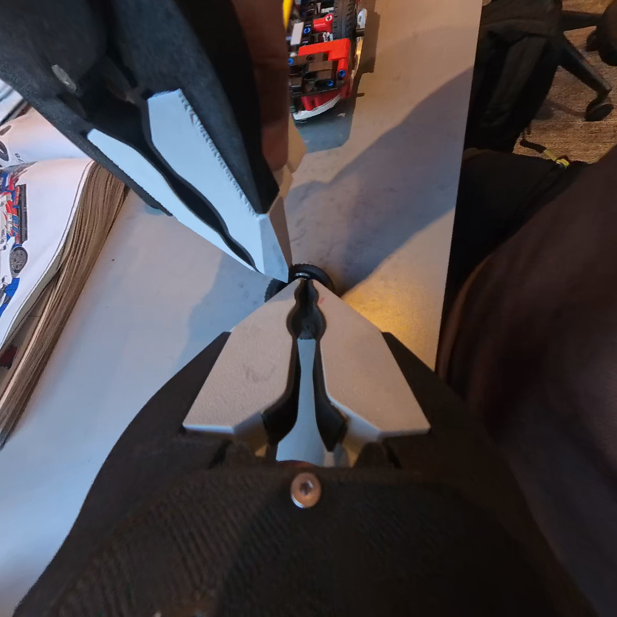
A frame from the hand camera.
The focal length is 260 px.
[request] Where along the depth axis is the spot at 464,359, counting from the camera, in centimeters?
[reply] 17.6 cm.
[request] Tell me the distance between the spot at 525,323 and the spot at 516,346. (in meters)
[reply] 0.014 m.
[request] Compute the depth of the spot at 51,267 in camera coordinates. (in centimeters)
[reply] 20.4 cm.
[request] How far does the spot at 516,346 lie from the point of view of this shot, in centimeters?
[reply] 14.7 cm.
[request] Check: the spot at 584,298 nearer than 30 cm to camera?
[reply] Yes.
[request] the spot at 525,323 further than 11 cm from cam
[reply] Yes.
